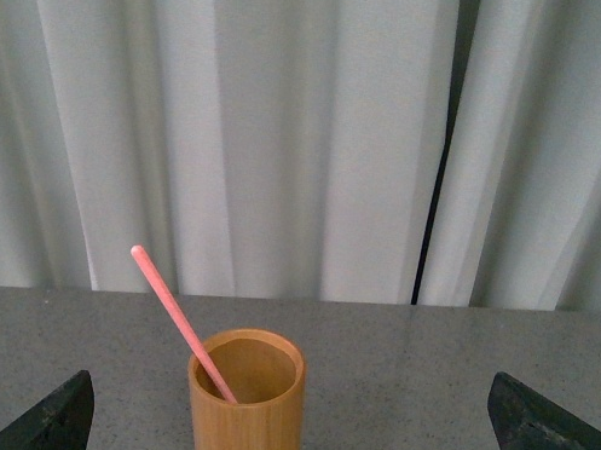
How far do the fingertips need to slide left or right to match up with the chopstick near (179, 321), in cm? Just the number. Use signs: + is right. -5.0
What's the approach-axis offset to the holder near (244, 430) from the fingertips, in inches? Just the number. 5.5
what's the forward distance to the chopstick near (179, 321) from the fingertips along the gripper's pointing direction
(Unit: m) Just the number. 0.187
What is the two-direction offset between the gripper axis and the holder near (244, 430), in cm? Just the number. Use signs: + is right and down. (-0.7, 16.6)
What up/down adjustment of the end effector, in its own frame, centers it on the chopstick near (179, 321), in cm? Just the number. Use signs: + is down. 11.6
